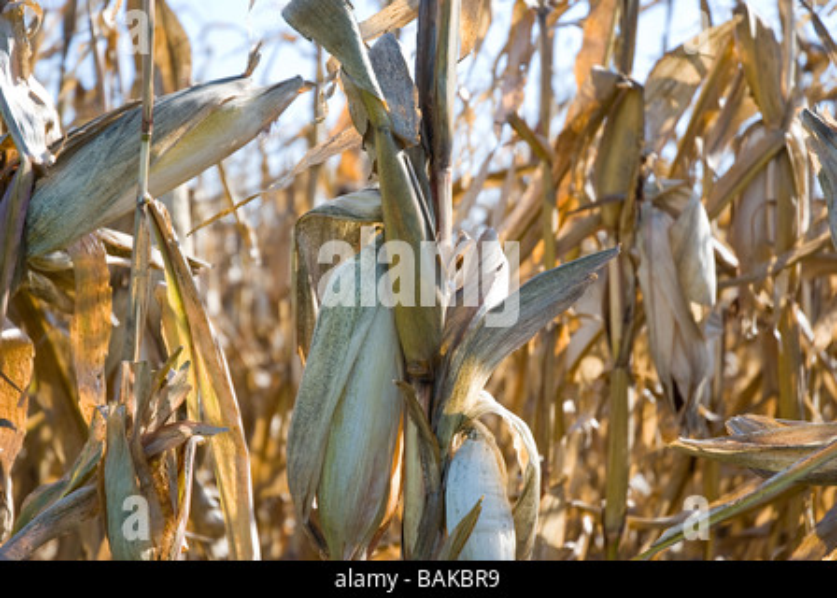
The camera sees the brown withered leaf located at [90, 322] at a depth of 1234 mm.
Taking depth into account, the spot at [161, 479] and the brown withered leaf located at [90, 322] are 192 mm apart.
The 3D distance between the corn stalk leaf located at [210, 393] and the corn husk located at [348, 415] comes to 171 mm.
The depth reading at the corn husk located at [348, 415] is 1060 mm.
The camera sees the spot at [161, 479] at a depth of 1105 mm.
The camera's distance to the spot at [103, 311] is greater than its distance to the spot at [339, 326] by 169 mm.
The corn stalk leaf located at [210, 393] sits 1184 mm from the camera.
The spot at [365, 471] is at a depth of 1056 mm.
